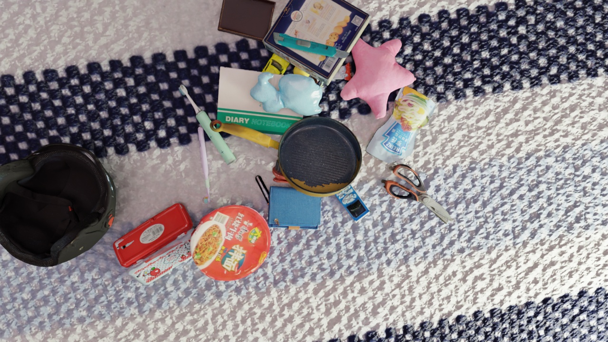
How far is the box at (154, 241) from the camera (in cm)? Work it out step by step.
Edge pixels: (120, 264), (191, 219)
True size ≈ 20.6 cm
Size in the image = √((191 − 120)² + (264 − 219)²) = 84 px
Focal length ≈ 440 px
Distance from the camera = focal length × true size ÷ size in the image = 440 × 20.6 ÷ 84 = 107.9 cm
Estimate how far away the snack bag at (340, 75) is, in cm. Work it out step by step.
Edge pixels: (309, 76), (352, 63)
True size ≈ 11.0 cm
Size in the image = √((352 − 309)² + (76 − 63)²) = 45 px
Distance from the camera = focal length × true size ÷ size in the image = 440 × 11.0 ÷ 45 = 107.6 cm
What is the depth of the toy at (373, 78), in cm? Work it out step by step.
Edge pixels: (382, 44), (381, 118)
True size ≈ 17.8 cm
Size in the image = √((382 − 381)² + (118 − 44)²) = 74 px
Distance from the camera = focal length × true size ÷ size in the image = 440 × 17.8 ÷ 74 = 105.8 cm
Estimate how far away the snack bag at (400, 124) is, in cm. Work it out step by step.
Edge pixels: (421, 93), (382, 160)
True size ≈ 19.4 cm
Size in the image = √((421 − 382)² + (160 − 93)²) = 78 px
Distance from the camera = focal length × true size ÷ size in the image = 440 × 19.4 ÷ 78 = 109.4 cm
